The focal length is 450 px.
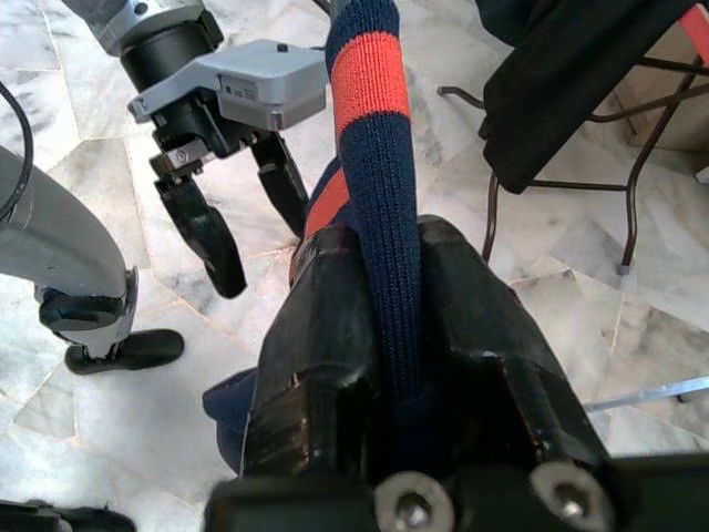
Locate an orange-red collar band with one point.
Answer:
(370,65)

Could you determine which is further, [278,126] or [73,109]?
[73,109]

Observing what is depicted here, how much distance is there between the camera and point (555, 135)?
0.61 meters

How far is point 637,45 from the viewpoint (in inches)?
20.13

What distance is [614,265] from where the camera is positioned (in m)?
1.21

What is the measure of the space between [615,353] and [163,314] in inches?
40.94

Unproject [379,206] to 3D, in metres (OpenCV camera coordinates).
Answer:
(0.004, -0.008, 0.067)

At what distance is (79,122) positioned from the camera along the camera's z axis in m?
0.97

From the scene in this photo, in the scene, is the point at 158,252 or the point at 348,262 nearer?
the point at 348,262

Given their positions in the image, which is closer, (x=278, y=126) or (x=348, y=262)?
(x=348, y=262)

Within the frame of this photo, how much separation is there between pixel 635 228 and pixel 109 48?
1.27 metres

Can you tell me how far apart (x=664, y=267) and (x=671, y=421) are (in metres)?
0.43

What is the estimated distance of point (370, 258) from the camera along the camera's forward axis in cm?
6.7

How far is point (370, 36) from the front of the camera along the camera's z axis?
2.85 inches

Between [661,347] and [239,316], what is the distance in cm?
104.8

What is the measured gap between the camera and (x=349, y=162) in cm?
7.1

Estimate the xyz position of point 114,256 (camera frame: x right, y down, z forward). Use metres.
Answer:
(-0.243, -0.004, 0.455)

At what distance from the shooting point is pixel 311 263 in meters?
0.07
